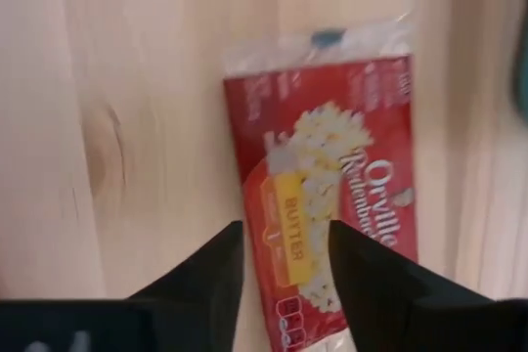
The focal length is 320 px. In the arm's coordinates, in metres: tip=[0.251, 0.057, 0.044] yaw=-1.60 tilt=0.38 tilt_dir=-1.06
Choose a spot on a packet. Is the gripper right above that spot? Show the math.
Packet: at (319, 86)
Where the gripper would land: (249, 199)
Error right in the image ≈ 0.036 m
Error up in the image ≈ 0.055 m
Image right, in the arm's axes = (cos(yaw), sin(yaw)) = (cos(-1.60), sin(-1.60)) = (-0.029, -1.000)
Image up, in the arm's axes = (-sin(yaw), cos(yaw)) = (1.000, -0.029)
Move = error right × image right + error up × image up = 0.036 × (-0.029, -1.000) + 0.055 × (1.000, -0.029) = (0.054, -0.038) m
Goal = tip + move = (0.251, 0.057) + (0.054, -0.038) = (0.305, 0.019) m
Length of the move = √(0.054² + (-0.038)²) = 0.066 m
Lined up (within 0.02 m)? 0.066 ≥ 0.02, so no
